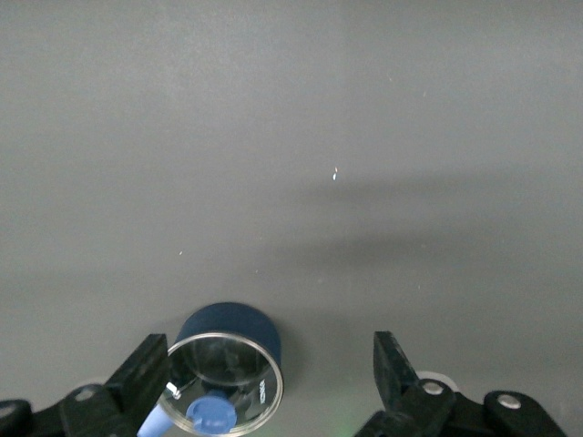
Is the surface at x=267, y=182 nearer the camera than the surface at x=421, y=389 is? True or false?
false

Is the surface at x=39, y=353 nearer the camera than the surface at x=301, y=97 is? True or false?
false

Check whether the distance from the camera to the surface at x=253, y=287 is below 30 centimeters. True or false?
false

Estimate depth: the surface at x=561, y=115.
44.8 centimeters

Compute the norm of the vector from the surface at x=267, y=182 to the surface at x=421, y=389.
38.6 centimeters

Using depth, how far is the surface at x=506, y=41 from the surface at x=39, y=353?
79.1 centimeters

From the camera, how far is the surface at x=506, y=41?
42.1 centimeters

